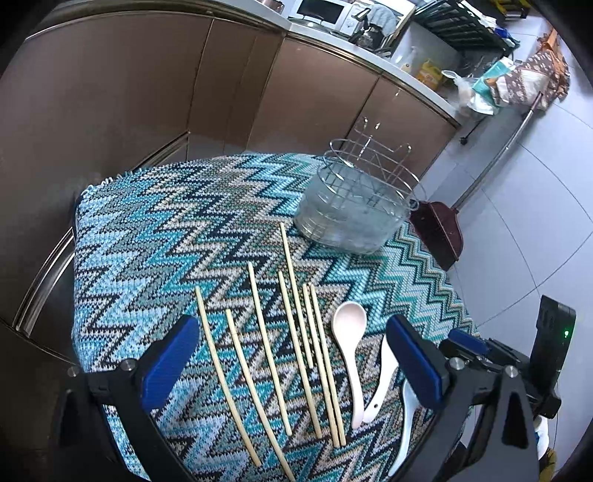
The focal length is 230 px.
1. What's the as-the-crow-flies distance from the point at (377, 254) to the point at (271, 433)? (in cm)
30.2
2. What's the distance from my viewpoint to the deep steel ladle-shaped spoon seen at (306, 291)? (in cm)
No deep steel ladle-shaped spoon in this image.
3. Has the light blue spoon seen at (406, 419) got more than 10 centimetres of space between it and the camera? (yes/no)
Yes.
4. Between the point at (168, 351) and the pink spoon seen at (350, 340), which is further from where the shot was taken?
pink spoon seen at (350, 340)
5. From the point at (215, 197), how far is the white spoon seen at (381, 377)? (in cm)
32.5
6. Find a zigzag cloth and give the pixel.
(166, 230)
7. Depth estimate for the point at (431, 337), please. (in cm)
29.0
